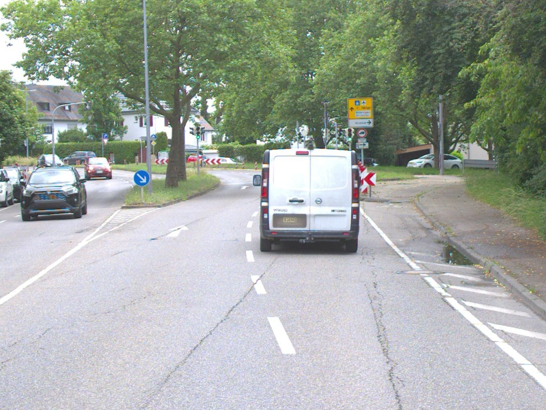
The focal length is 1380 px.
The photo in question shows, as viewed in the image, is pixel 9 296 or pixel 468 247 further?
pixel 468 247

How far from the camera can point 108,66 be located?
59913mm

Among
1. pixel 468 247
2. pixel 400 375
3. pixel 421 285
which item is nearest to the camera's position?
pixel 400 375

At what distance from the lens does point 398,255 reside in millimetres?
25115

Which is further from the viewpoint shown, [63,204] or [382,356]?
[63,204]

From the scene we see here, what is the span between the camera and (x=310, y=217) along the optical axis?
24619 mm

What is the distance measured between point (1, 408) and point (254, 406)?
5.47ft

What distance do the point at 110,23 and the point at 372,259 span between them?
41000 millimetres

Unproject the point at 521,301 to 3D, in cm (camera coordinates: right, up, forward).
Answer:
(309, -119, 1705)

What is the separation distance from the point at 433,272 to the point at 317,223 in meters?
3.78

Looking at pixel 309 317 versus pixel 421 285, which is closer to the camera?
pixel 309 317

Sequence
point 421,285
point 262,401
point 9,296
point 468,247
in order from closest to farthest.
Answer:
point 262,401
point 9,296
point 421,285
point 468,247

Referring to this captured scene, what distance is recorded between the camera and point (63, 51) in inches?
2365

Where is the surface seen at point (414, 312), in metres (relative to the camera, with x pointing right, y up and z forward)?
(1.61, -1.21, 15.59)

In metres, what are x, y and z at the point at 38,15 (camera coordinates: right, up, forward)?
(-10.05, 8.03, 58.99)

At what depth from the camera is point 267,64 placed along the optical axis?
205 ft

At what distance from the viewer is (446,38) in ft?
112

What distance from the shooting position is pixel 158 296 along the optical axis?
56.5ft

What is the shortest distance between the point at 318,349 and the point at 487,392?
2.51 m

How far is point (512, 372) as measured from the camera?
35.8 feet

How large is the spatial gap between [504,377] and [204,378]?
2.32 m

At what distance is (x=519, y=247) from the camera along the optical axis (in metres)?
26.0

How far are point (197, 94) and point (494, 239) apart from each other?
3703 centimetres
